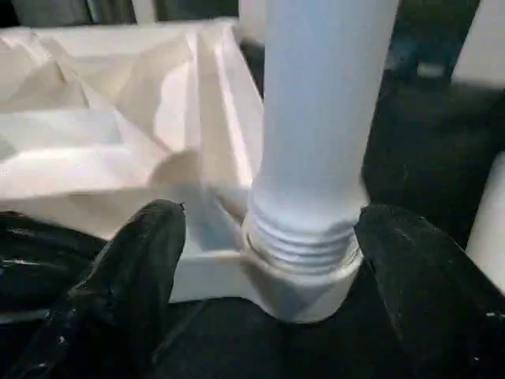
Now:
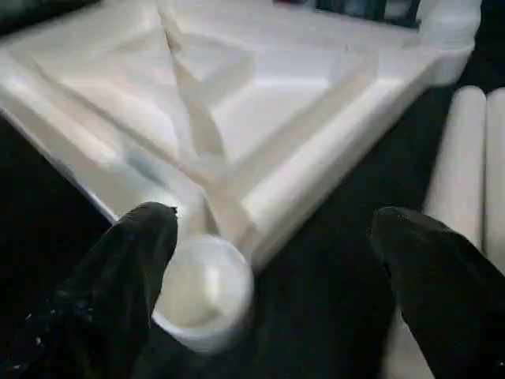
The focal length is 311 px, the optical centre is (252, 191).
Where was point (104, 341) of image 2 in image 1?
on the gripper
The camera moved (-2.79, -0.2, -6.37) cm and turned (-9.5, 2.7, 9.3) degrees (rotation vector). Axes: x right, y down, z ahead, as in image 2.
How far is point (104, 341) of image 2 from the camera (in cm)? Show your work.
Match in image 1: it moves with the camera, so can't triangulate
Depth by eye ≈ 6.4 cm
